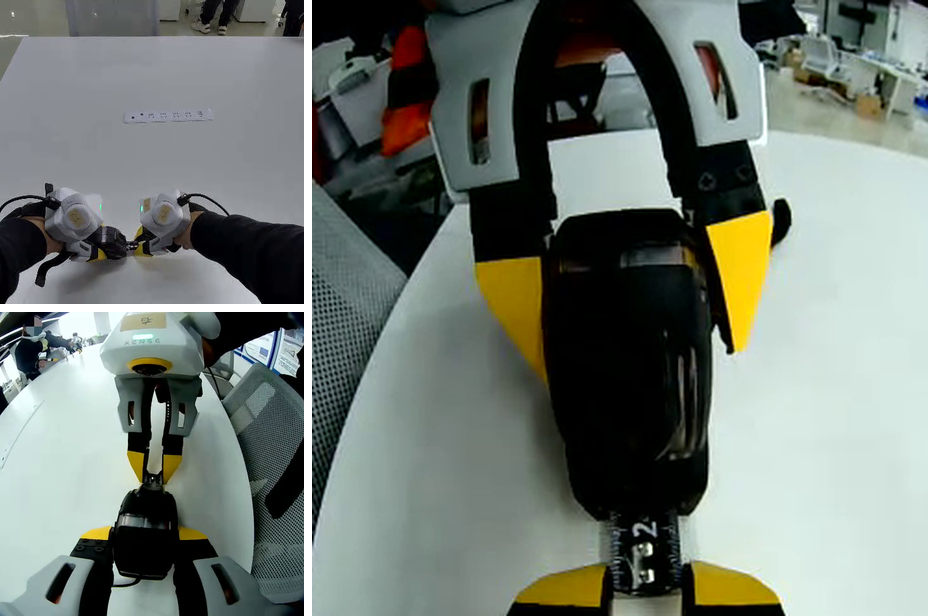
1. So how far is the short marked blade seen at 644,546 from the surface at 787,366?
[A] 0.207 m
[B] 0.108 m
B
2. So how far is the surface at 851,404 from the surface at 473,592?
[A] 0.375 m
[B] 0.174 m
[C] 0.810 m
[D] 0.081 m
B
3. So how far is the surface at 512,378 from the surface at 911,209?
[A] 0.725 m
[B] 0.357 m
B
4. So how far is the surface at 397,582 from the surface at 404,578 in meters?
0.004 m
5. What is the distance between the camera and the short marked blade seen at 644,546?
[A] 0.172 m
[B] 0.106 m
B
